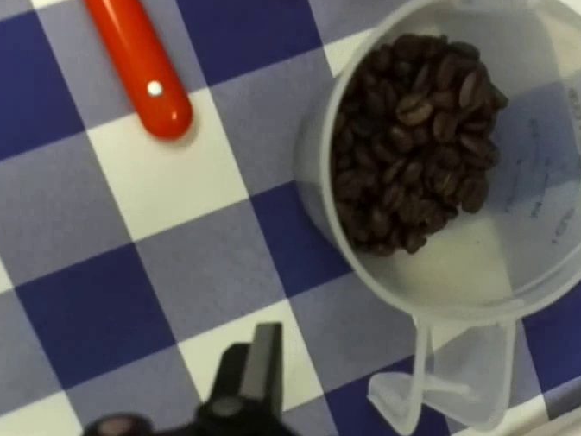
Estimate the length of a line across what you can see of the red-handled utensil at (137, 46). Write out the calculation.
True size: about 1.8 cm
Edges: (110, 60), (158, 36)
Apparent size = sqrt((158 - 110)^2 + (60 - 36)^2) = 54 px
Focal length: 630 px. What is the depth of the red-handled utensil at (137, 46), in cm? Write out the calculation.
Depth = focal length * true size / apparent size = 630 * 1.8 / 54 = 21.0 cm
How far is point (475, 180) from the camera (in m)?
0.230
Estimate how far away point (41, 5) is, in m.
0.210
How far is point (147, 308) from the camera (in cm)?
23.4
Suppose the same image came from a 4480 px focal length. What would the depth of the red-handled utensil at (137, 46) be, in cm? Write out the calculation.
Depth = focal length * true size / apparent size = 4480 * 1.8 / 54 = 149.3 cm
